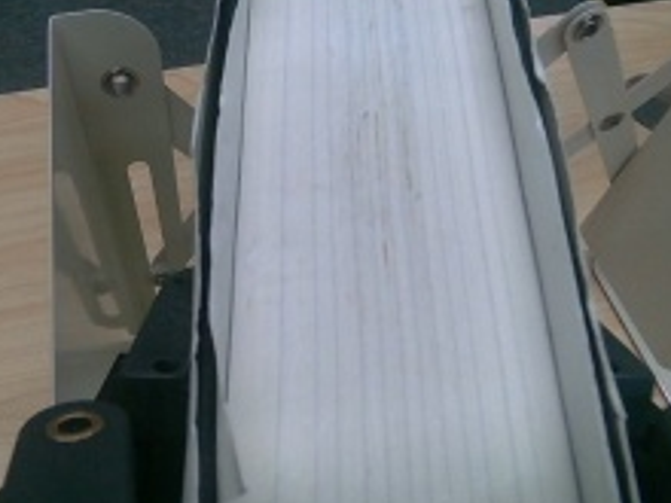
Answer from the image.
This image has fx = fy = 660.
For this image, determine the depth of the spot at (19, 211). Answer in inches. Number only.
12
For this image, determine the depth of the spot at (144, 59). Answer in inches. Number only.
7
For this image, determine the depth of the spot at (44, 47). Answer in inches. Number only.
48
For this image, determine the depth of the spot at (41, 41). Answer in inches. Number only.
48
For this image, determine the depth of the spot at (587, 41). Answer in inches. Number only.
9
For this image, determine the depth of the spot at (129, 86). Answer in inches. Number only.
7
